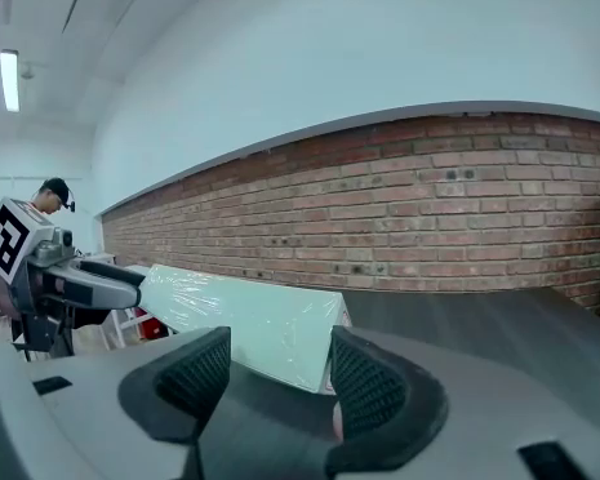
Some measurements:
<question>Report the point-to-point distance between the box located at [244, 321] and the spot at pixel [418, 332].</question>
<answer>0.539 m</answer>
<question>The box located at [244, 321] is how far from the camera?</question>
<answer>0.117 m</answer>
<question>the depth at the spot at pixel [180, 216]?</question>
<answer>1.289 m</answer>
